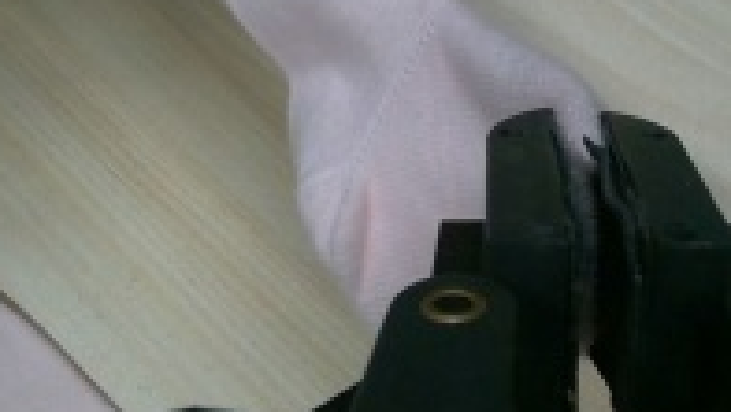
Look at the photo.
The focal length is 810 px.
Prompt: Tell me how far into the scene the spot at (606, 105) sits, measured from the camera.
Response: Approximately 8.2 in.

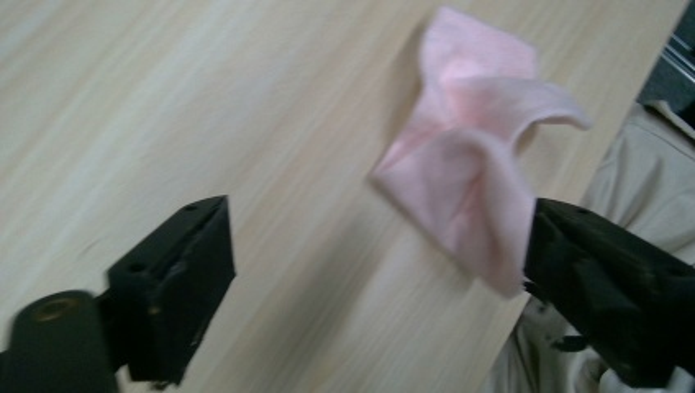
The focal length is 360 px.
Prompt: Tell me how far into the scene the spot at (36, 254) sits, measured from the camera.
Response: Approximately 5.7 in.

